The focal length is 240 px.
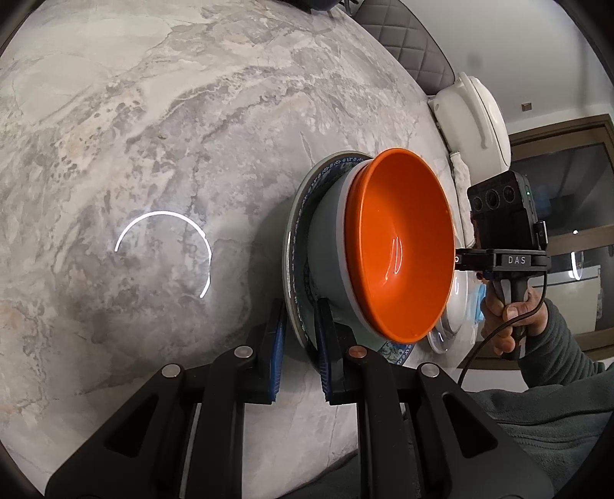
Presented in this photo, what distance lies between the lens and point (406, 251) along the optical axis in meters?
0.161

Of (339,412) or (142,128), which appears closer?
(142,128)

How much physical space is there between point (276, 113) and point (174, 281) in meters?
0.144

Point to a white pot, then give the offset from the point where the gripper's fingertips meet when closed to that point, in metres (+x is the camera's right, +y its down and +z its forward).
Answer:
(468,115), offset (0.429, -0.373, 0.284)

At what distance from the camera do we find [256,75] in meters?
0.157

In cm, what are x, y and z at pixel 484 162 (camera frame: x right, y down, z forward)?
(49.9, -23.2, 46.4)

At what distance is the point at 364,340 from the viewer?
0.137 metres

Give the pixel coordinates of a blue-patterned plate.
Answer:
(297, 246)

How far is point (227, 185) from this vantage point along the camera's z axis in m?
0.136

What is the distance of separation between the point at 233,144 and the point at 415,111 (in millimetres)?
467

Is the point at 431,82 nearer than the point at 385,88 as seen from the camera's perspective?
No

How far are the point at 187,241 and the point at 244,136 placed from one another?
3.21 inches

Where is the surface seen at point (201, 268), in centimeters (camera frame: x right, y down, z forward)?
(-5.4, 1.1, 12.1)

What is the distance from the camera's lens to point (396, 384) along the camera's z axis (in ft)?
0.207

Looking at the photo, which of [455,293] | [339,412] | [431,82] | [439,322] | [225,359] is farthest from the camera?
[431,82]

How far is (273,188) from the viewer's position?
0.515 feet

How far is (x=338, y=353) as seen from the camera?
0.079 metres

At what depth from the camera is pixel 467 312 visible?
49.3 centimetres

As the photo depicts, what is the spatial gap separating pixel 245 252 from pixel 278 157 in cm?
7.4
